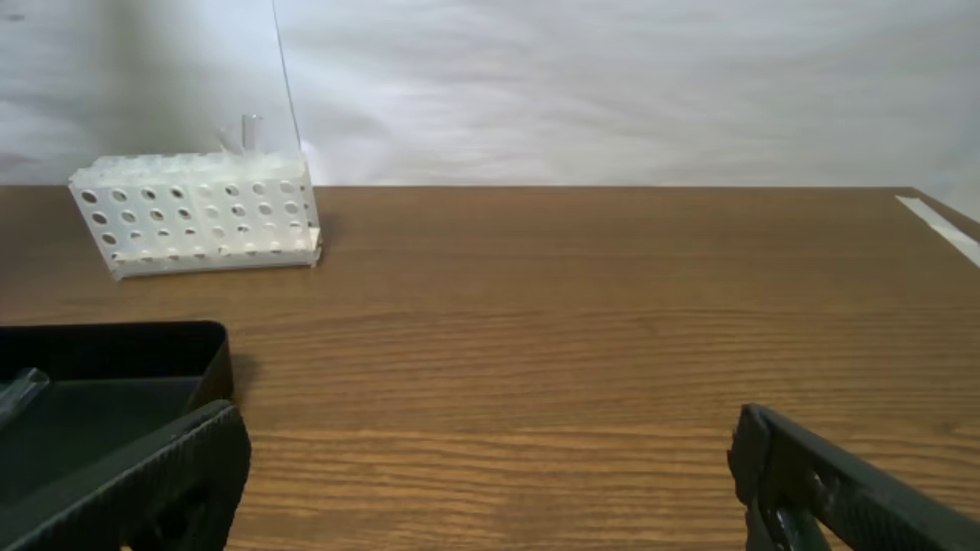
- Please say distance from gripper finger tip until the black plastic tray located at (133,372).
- 33.8 centimeters
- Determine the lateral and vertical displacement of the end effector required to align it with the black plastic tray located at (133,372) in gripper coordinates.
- left: 24.3 centimeters and down: 14.0 centimeters
